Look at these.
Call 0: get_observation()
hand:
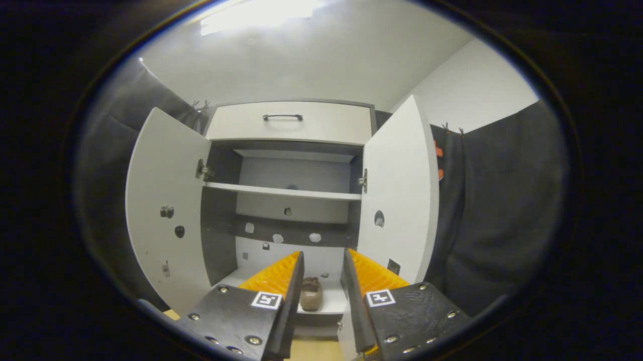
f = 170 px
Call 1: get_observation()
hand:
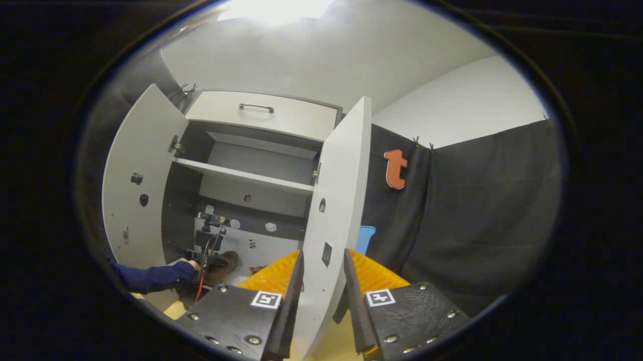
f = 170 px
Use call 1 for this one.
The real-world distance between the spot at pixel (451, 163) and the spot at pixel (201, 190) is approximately 145.8 centimetres.
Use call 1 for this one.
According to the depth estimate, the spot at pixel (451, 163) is 82.9 centimetres from the camera.
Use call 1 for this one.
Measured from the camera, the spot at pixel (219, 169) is 39.7 centimetres away.
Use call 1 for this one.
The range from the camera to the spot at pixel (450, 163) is 83.5 centimetres.
